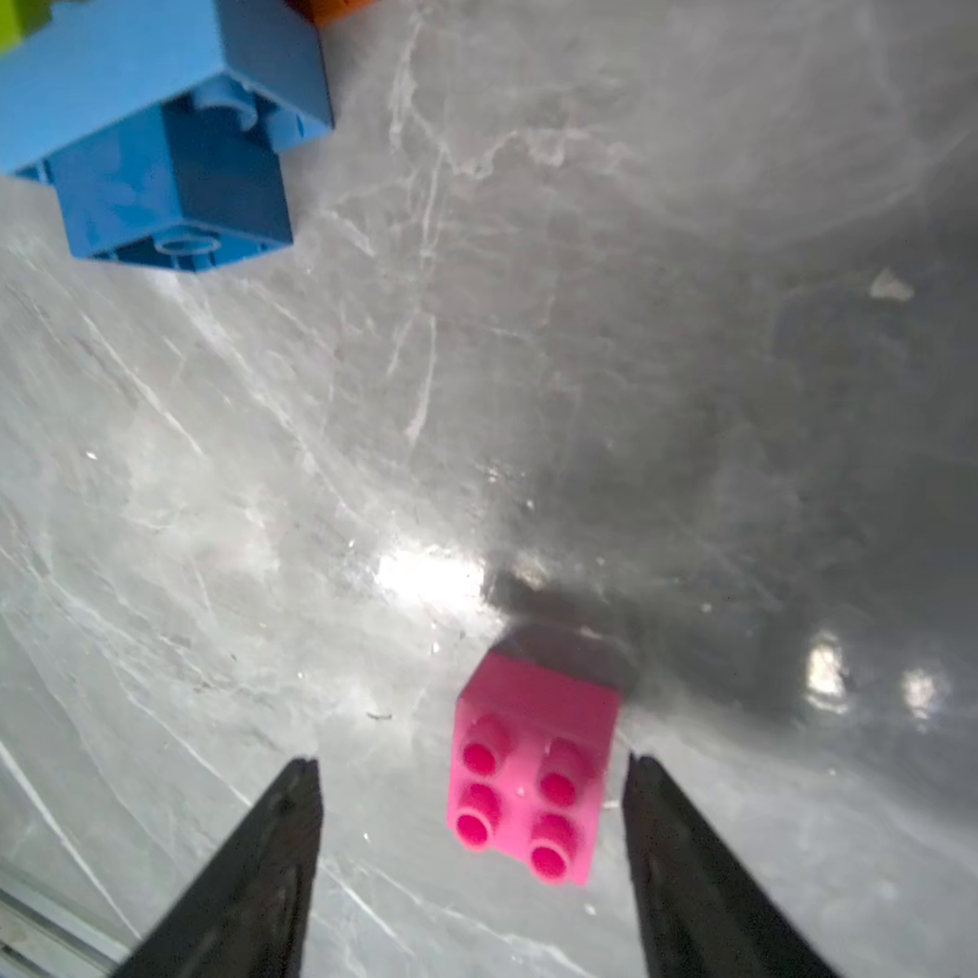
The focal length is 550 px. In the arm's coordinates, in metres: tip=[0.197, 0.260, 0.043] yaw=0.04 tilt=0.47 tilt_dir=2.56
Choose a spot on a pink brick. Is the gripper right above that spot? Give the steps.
Pink brick: pixel (531, 718)
Going straight down, the gripper lands at: (486, 740)
Offset right in the picture ≈ 0.008 m
Offset up in the picture ≈ 0.005 m
Picture right, in the arm's axes = (cos(yaw), sin(yaw)) = (cos(0.04), sin(0.04)) = (0.999, 0.040)
Picture up, in the arm's axes = (-sin(yaw), cos(yaw)) = (-0.040, 0.999)
Move = offset right × picture right + offset up × picture up = 0.008 × (0.999, 0.040) + 0.005 × (-0.040, 0.999) = (0.008, 0.005) m
New position = tip + move = (0.197, 0.260) + (0.008, 0.005) = (0.205, 0.265) m
Length of the move = √(0.008² + 0.005²) = 0.009 m
Lined up (within 0.02 m)? 0.009 < 0.02, so yes
